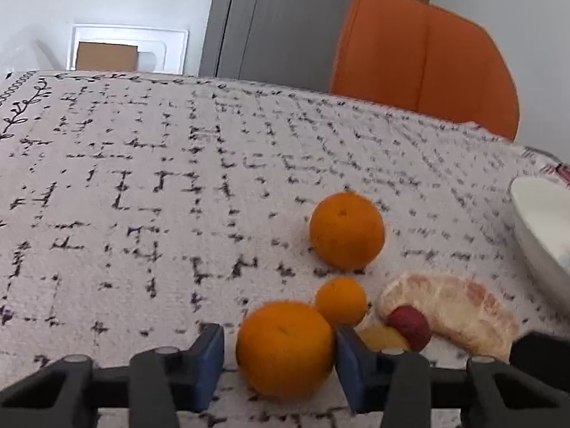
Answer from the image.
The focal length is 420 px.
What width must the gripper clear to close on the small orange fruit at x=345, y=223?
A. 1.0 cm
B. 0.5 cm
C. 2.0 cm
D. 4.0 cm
D.
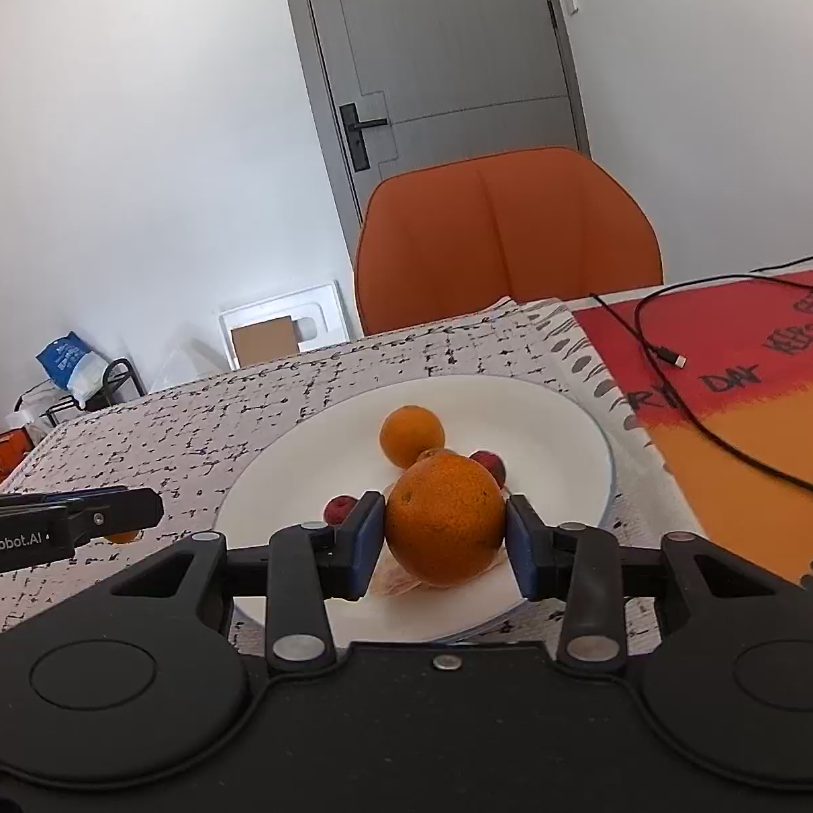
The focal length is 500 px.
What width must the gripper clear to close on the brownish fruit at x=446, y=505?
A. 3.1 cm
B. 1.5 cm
A.
